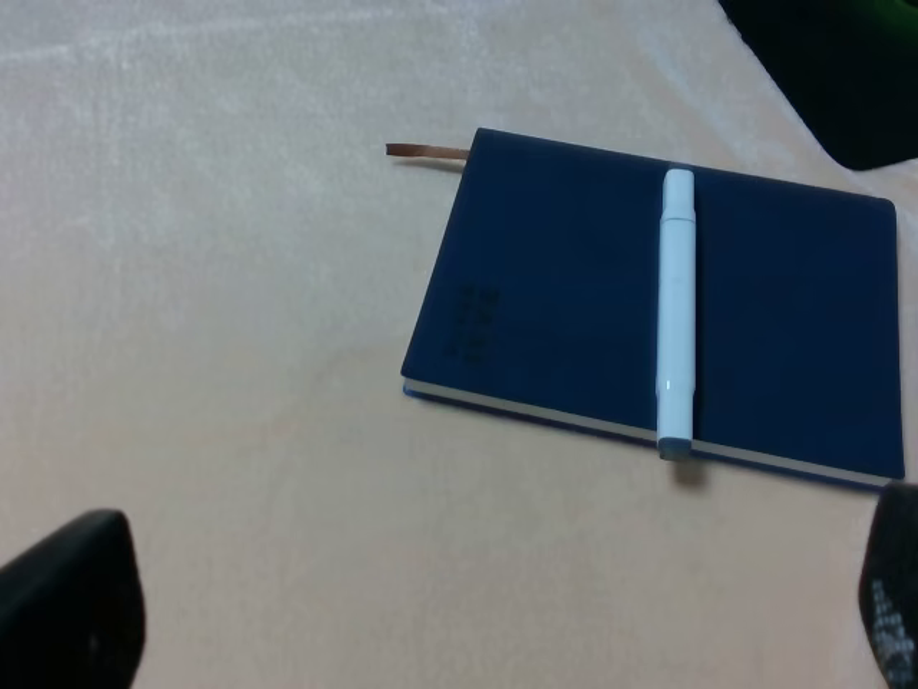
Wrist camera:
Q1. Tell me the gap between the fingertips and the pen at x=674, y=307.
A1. ~0.270 meters

